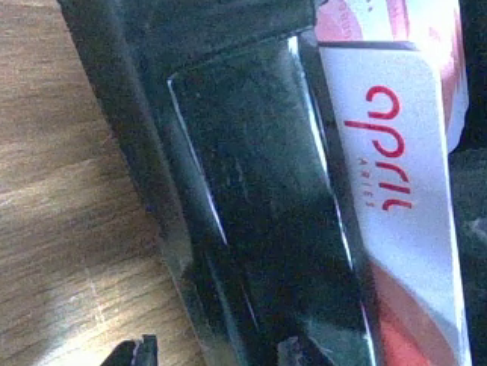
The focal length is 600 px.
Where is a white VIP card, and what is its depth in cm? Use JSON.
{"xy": [384, 85], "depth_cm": 7.0}
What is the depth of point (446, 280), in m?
0.081
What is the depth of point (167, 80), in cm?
6.8
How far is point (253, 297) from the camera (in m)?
0.084
